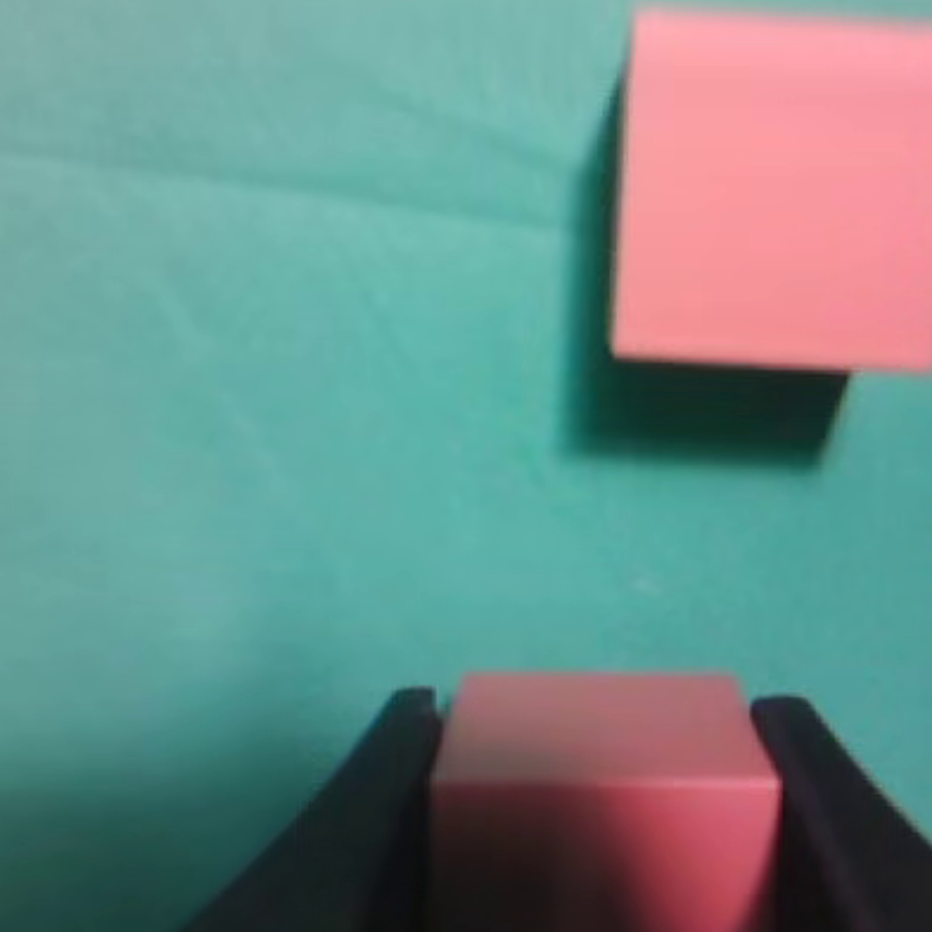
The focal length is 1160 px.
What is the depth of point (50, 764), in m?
0.148
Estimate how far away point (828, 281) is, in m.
0.104
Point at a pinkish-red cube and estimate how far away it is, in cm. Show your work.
Pixel: (598, 821)
Opposite edges: (430, 859), (774, 859)
Size in the image = 774 - 430 = 344 px
True size ≈ 3.0 cm
Depth = focal length × true size / size in the image = 1160 × 3.0 / 344 = 10.1 cm
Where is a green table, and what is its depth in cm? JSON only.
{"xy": [198, 382], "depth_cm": 13.7}
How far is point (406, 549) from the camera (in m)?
0.141
